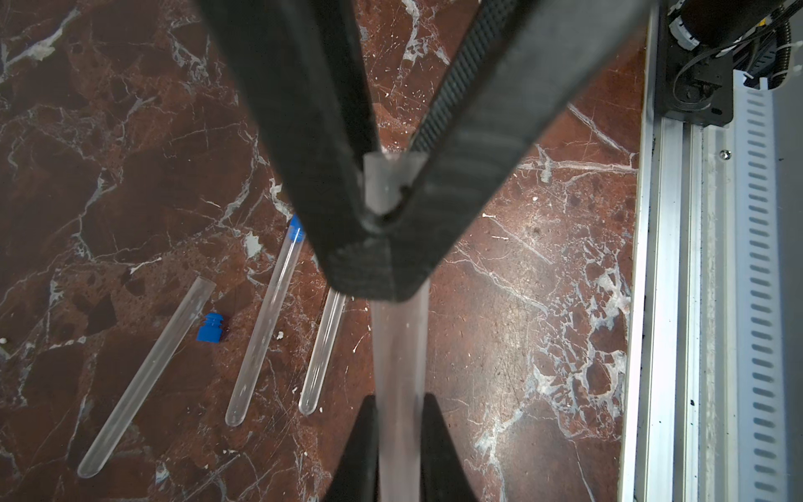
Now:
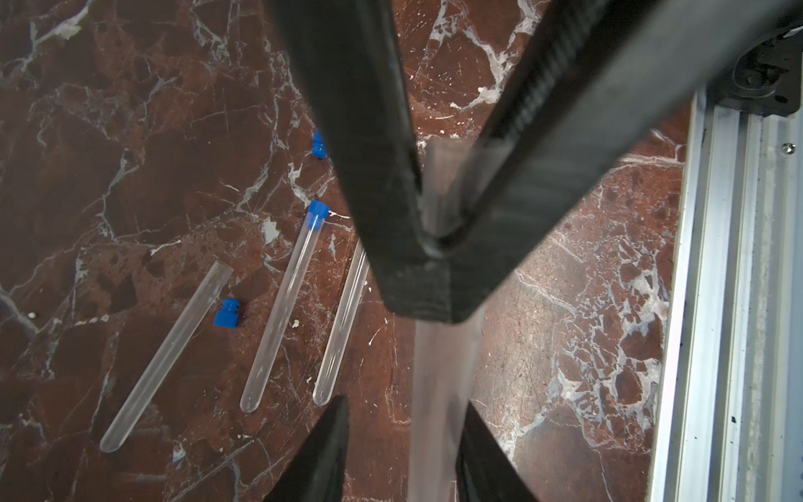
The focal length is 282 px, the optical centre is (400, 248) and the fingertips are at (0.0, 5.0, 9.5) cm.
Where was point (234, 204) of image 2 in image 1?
[215, 220]
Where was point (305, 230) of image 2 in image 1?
[288, 243]
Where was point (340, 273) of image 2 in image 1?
[323, 283]
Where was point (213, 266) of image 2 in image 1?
[195, 282]
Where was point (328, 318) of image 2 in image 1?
[313, 328]
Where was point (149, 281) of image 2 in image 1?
[129, 300]
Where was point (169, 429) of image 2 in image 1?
[151, 449]
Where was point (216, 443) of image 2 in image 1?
[201, 460]
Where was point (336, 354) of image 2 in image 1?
[321, 362]
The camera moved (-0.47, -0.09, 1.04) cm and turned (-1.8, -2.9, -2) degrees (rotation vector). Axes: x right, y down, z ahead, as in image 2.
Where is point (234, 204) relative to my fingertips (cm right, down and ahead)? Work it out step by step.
Match in image 1: (215, 220)
Lens distortion: small
With the camera's turn undone = (215, 220) rotated by (1.8, 2.9, 2) degrees = (235, 206)
Parallax in y = 206 - 204 = 2 px, too small to triangulate
Depth ≈ 24.9 cm
Right of the camera ≈ -14.7 cm
Down from the camera ≈ -3.7 cm
From the fingertips = (right, down, depth) - fingertips = (-14.7, -3.7, 24.9) - (0.0, 5.0, 9.5) = (-14.7, -8.7, 15.4) cm
Between the fingers? no
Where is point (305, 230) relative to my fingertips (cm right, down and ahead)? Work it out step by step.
Match in image 1: (288, 243)
Lens distortion: small
With the camera's turn undone = (288, 243) rotated by (1.8, 2.9, 2) degrees = (304, 231)
Parallax in x = 304 - 305 = -1 px, too small to triangulate
Depth ≈ 23.5 cm
Right of the camera = (x - centre x) × depth / focal length = (305 - 400) × 23.5 / 282 = -7.9 cm
Down from the camera = (y - centre y) × depth / focal length = (230 - 248) × 23.5 / 282 = -1.5 cm
From the fingertips = (right, down, depth) - fingertips = (-7.9, -1.5, 23.5) - (0.0, 5.0, 9.5) = (-7.9, -6.5, 14.0) cm
Between the fingers? no
